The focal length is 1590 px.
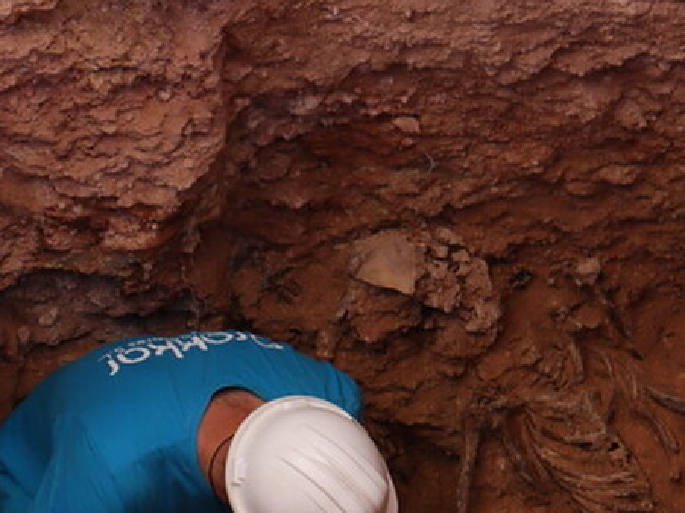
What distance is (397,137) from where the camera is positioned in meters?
3.36

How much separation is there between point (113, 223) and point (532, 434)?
113 cm

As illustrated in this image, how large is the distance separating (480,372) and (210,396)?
916mm

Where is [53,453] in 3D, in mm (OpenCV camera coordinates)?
(-535, 365, 2948)

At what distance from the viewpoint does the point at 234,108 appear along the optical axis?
3.17 metres

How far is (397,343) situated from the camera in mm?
3590

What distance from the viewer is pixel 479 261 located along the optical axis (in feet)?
11.6

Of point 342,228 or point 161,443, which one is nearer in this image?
point 161,443

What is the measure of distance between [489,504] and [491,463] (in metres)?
0.10

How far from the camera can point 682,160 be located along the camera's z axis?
3384 millimetres

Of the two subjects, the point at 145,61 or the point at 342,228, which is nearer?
the point at 145,61

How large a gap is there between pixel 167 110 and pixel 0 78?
315 mm

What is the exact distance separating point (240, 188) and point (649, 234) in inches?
36.7

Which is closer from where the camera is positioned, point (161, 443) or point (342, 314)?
point (161, 443)

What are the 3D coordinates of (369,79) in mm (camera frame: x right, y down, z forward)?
(56, -357, 3236)

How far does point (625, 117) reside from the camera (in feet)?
10.9

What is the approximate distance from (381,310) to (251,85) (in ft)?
2.10

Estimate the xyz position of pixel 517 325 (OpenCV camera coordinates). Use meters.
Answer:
(0.40, 0.16, 3.66)

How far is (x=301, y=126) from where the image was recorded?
3293 millimetres

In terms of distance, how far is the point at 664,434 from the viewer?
3562mm

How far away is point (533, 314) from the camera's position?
12.0 ft
